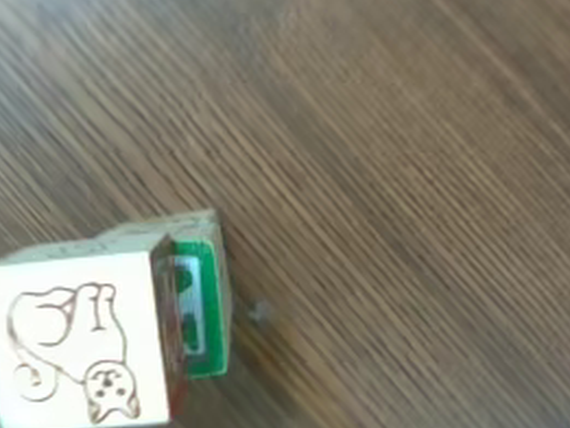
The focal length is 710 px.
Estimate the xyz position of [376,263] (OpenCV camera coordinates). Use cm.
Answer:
(2.6, 1.4, 21.3)

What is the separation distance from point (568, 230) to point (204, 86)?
0.114 meters

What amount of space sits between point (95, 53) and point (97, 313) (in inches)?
4.23

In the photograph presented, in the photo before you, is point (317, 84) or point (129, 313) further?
point (317, 84)

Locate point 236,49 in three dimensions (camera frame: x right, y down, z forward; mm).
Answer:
(-14, -48, 203)

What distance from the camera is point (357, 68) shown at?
20.6cm

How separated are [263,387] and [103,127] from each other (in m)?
0.091

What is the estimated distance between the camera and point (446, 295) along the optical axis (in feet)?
0.705

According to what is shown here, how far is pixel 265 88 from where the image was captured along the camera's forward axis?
0.205 m

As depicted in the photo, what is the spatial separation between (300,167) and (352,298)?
0.042 meters

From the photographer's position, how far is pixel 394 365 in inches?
8.52

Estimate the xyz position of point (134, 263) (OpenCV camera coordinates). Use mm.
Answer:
(-26, 8, 118)

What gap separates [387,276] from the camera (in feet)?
0.700

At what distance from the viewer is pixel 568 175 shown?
0.212 metres

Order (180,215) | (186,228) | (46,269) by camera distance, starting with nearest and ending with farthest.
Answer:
(46,269) < (186,228) < (180,215)

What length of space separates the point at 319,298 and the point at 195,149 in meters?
0.057

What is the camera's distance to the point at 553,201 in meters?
0.213

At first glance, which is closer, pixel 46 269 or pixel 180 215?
pixel 46 269

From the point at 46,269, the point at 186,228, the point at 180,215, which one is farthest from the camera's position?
the point at 180,215

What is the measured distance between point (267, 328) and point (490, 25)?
10.9 cm

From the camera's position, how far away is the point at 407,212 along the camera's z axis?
0.212 meters

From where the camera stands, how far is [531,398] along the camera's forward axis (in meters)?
0.220

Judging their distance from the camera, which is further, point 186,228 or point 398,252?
point 398,252
